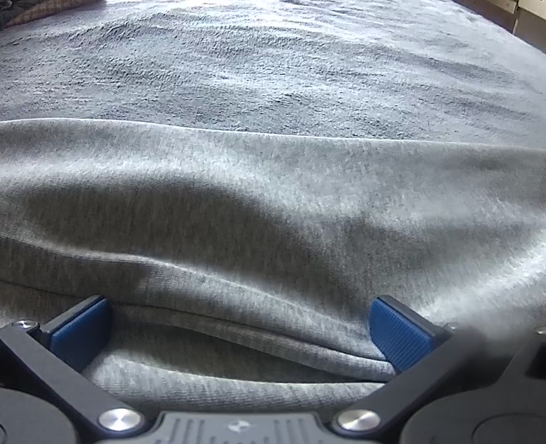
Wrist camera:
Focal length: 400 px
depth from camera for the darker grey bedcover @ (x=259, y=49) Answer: About 14.9 inches.
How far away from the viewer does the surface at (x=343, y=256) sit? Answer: About 6.6 inches.
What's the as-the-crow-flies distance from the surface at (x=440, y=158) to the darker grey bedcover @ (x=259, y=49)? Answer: About 9.1 inches.
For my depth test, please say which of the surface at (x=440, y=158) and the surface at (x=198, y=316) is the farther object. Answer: The surface at (x=440, y=158).
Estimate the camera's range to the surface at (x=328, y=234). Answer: About 6.8 inches.
